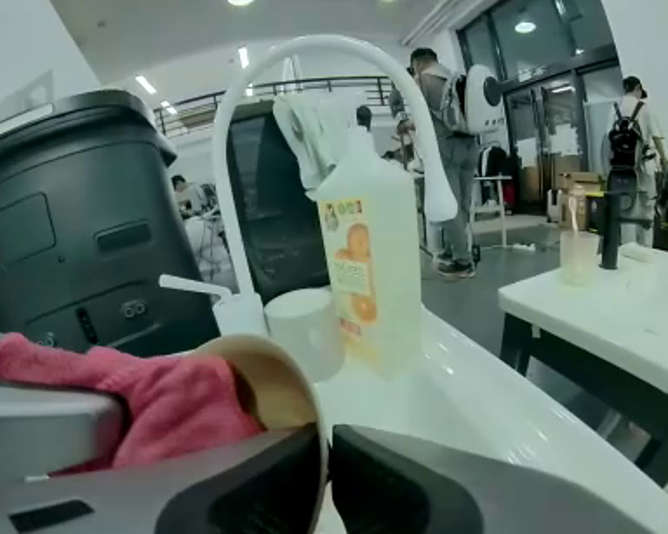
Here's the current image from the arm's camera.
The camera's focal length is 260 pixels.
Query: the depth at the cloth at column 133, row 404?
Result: 9 cm
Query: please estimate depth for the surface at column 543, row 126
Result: 354 cm
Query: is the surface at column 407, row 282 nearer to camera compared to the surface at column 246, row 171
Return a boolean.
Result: true
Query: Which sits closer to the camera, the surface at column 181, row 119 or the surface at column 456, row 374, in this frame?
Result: the surface at column 456, row 374
